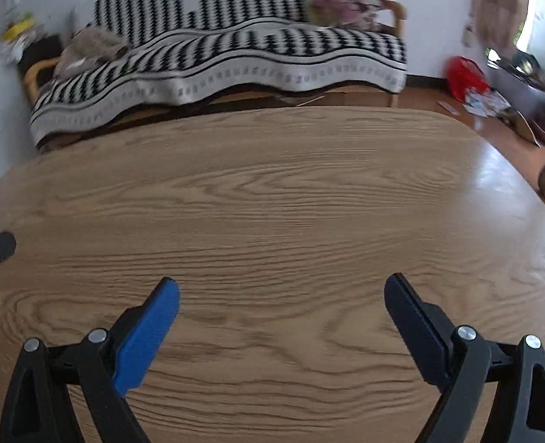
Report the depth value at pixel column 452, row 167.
Relative to the camera, pixel column 452, row 167 sits at a depth of 0.312 meters.

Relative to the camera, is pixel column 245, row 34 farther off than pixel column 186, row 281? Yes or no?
Yes.

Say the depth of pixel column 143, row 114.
Relative to the camera, pixel column 143, row 114 sits at a depth of 0.851 meters.

